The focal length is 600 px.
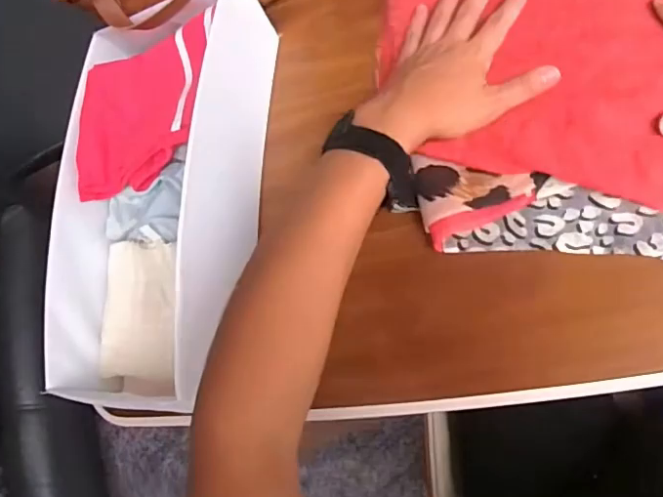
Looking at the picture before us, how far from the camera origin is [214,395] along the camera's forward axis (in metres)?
0.359

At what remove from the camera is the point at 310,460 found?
53.06 inches

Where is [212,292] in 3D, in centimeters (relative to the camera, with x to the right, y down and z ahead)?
(-10.2, 3.4, 49.6)

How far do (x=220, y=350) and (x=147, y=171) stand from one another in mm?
286

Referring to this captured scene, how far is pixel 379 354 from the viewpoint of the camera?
536mm

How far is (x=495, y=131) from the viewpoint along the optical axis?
0.471 m

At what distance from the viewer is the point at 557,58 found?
0.461 metres

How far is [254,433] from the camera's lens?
0.339 meters

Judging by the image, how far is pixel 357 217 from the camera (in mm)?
401

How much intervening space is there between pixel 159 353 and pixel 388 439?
0.809 m

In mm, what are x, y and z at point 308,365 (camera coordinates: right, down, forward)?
(-17, 72, 376)

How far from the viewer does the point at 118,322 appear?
0.618m

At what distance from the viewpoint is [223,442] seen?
13.37 inches

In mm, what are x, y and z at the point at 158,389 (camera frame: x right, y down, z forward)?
(-187, 135, 590)
